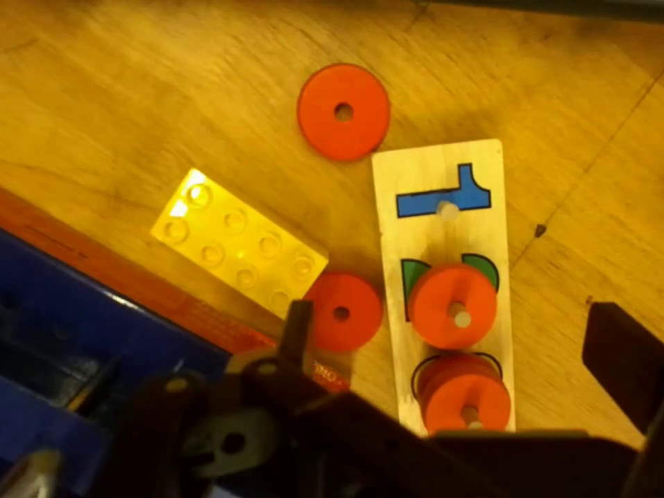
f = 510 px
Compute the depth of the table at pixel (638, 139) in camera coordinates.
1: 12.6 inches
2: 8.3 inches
2
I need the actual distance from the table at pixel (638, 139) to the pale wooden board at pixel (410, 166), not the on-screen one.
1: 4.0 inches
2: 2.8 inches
1
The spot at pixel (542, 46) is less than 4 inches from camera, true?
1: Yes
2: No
2
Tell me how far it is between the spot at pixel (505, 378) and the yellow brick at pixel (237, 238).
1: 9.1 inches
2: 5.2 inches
2
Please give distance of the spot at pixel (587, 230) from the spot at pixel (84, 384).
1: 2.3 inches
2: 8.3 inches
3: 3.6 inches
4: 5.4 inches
2
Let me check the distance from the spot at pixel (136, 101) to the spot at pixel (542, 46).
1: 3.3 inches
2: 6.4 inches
2
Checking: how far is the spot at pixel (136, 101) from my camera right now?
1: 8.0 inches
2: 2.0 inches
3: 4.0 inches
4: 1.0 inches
1
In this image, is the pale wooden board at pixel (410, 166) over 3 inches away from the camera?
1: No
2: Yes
2
